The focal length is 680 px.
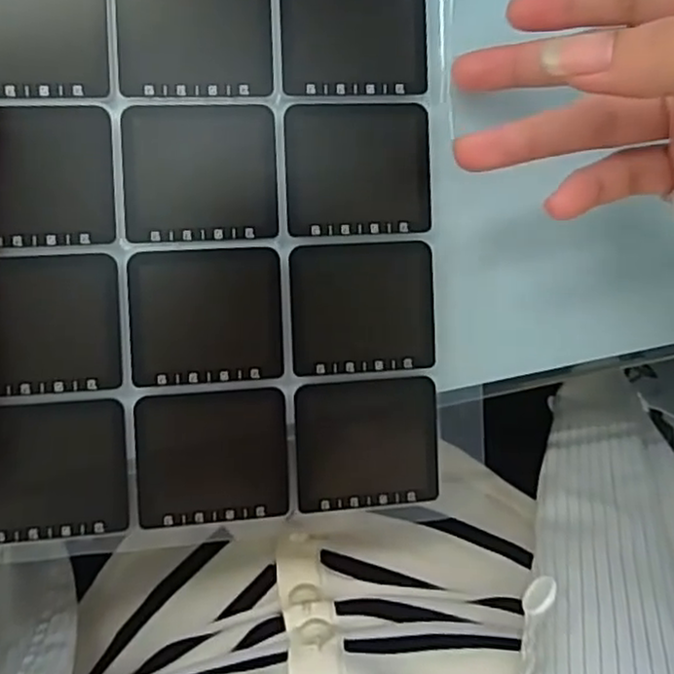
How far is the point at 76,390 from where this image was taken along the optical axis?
0.248 metres

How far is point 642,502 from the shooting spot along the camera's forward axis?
1.110 feet

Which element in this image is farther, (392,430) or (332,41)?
(392,430)

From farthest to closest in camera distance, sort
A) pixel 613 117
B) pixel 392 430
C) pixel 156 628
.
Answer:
pixel 156 628
pixel 392 430
pixel 613 117

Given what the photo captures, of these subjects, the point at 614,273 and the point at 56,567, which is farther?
the point at 56,567

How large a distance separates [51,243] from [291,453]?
0.387 ft

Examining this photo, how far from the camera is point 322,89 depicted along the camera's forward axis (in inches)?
9.69

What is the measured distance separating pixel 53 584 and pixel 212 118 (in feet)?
0.899

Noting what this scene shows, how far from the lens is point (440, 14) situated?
0.248 m

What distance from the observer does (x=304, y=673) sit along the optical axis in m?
0.280

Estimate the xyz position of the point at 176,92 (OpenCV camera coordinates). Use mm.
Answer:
(-59, -90, 238)

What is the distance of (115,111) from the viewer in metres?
0.235

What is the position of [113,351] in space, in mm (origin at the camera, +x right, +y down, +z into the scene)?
(-82, 4, 248)

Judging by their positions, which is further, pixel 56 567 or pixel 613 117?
pixel 56 567

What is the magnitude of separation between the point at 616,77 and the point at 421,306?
116 millimetres

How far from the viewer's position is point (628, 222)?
27.4 cm

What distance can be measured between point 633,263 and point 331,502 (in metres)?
0.153

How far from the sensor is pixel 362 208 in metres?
0.256

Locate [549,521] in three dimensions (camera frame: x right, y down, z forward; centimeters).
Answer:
(9.7, 8.3, 32.9)

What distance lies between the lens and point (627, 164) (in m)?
0.220

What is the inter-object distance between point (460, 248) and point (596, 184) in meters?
0.063

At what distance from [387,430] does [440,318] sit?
0.049m

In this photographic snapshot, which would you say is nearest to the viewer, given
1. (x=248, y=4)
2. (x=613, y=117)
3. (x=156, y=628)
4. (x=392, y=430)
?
(x=613, y=117)
